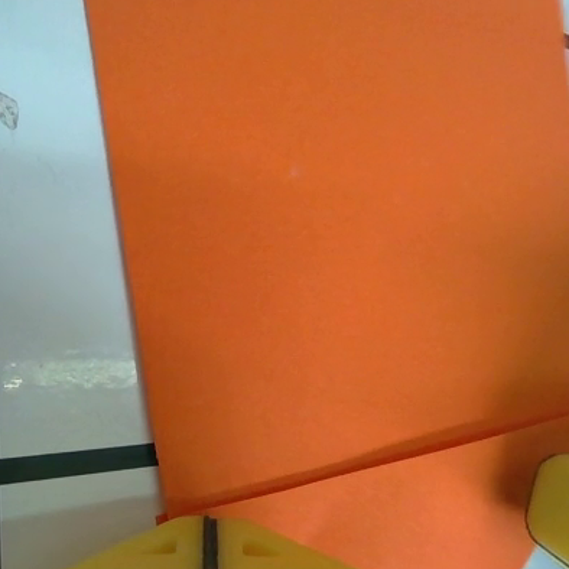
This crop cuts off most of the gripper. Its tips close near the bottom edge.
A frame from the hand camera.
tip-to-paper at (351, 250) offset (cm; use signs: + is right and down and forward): [3, -4, 5]
